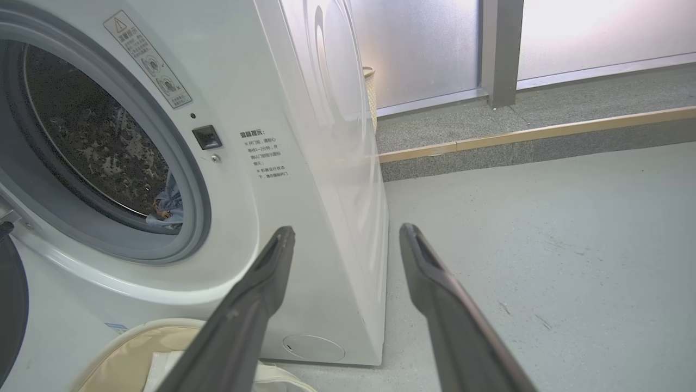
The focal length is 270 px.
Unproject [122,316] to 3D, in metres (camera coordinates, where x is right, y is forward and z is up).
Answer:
(-0.435, 0.508, -0.237)

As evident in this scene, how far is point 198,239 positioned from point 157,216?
0.16 meters

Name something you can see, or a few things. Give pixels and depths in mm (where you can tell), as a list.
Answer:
- woven bin (371,92)
- machine (348,227): 346 mm

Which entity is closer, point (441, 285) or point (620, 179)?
point (441, 285)

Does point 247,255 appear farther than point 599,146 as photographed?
No

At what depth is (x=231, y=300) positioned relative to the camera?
0.240 feet

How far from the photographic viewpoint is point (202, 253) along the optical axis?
0.38m

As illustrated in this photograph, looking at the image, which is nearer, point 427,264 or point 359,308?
point 427,264

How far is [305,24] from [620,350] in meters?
0.67

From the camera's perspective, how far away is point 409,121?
1.09m

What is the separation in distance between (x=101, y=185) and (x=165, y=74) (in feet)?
1.19

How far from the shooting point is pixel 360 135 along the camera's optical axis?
48.5 cm

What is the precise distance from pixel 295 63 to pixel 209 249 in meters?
0.28

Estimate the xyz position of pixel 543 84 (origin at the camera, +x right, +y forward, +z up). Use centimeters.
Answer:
(75.0, 98.4, 41.7)

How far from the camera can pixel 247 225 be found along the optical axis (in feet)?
1.05

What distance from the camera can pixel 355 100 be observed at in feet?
1.55

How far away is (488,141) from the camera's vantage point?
869 millimetres

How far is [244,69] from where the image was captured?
0.20 meters
